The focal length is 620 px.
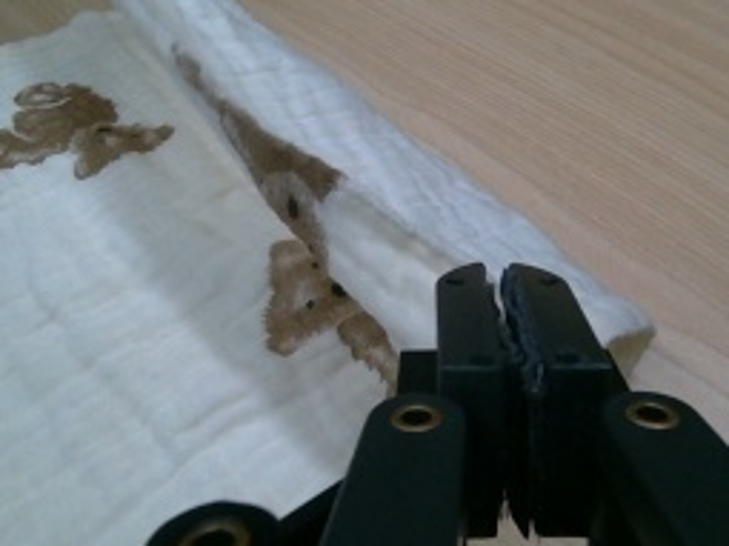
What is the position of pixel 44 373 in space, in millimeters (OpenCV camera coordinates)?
(-94, 30, 198)

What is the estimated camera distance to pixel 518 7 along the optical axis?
0.271m

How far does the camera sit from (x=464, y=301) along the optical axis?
0.294 ft

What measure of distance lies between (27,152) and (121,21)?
86 millimetres

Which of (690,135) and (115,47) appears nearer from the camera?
(690,135)

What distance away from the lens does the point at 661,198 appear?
7.87 inches

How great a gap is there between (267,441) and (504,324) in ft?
0.334

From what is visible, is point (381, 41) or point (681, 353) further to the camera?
point (381, 41)

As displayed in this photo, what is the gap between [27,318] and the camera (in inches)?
8.31

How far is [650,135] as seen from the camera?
217mm

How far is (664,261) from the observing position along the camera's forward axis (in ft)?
0.610

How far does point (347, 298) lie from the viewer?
0.197 meters

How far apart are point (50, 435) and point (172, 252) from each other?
66 mm

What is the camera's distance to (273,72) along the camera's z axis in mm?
209

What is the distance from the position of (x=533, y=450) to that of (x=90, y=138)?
236mm

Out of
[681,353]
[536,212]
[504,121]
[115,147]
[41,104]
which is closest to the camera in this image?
[681,353]

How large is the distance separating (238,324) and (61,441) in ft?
0.186

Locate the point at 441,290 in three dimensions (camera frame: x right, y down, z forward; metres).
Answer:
(0.012, 0.003, 0.094)

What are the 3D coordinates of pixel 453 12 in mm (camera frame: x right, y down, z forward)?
(40, -117, 275)

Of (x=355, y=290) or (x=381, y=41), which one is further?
(x=381, y=41)

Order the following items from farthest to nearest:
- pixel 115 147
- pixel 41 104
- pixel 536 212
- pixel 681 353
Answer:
pixel 41 104, pixel 115 147, pixel 536 212, pixel 681 353

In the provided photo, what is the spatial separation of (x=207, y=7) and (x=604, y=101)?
15.1cm

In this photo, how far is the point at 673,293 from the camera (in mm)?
179
